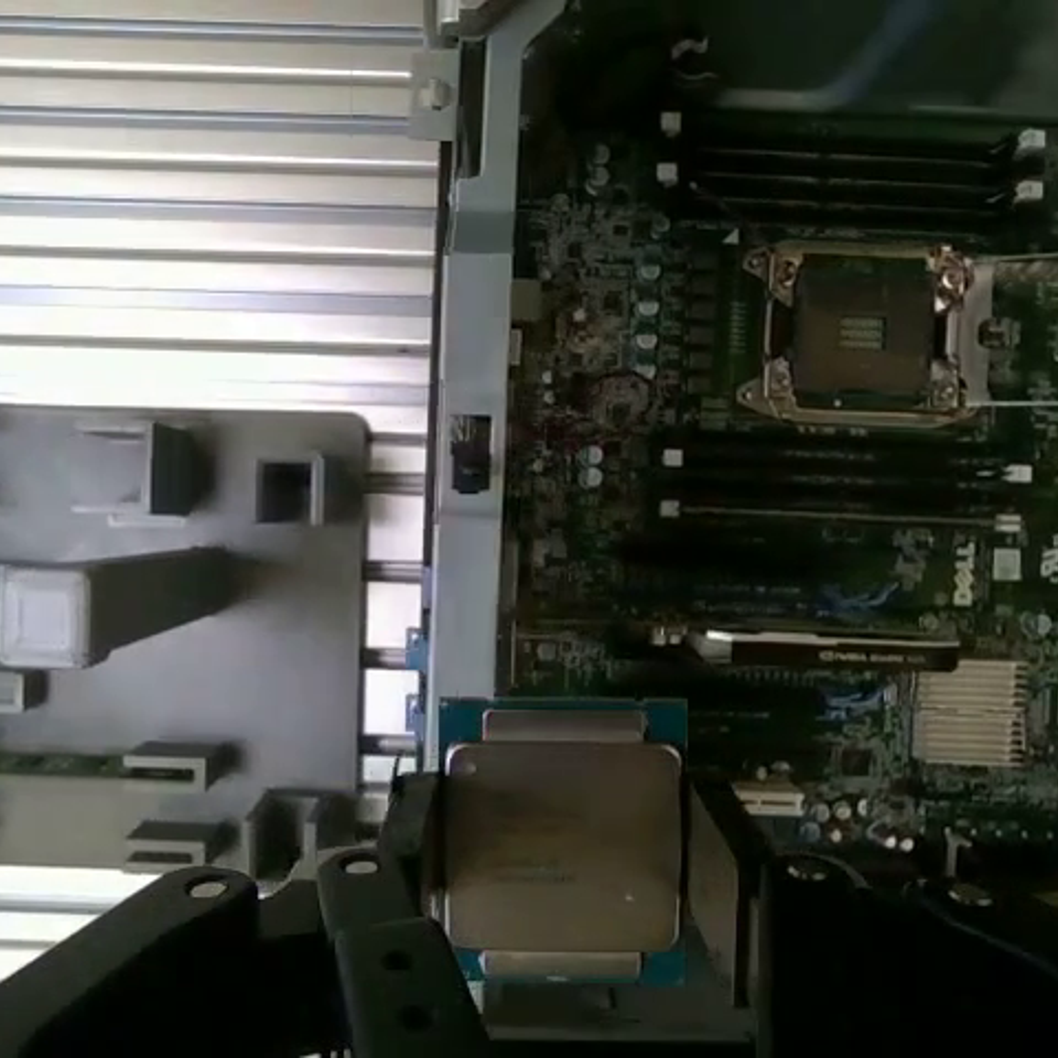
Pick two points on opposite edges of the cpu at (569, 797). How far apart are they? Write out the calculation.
Real size ~ 5.1 cm
Edges: (569, 699), (569, 981)
Size in the image = 981 - 699 = 282 px
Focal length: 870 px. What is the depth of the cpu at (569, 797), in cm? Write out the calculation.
Depth = focal length * real size / size in the image = 870 * 5.1 / 282 = 15.7 cm
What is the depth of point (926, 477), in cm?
36.7
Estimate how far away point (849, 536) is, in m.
0.37
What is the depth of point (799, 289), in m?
0.36
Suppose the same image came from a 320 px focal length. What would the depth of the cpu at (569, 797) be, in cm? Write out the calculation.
Depth = focal length * real size / size in the image = 320 * 5.1 / 282 = 5.8 cm
